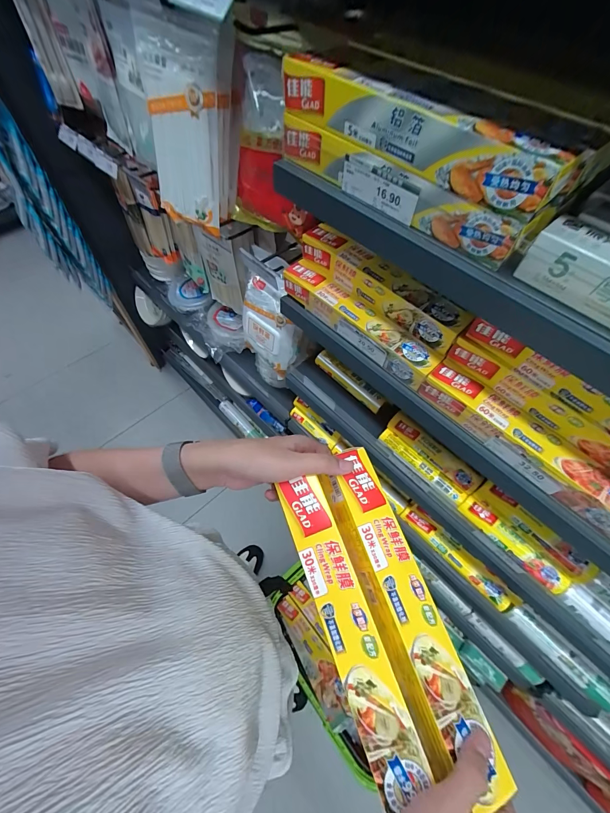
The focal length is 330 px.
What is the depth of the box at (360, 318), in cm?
57.1
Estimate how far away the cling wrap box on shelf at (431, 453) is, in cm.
67.7
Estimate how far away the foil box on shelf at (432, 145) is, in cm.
33.4
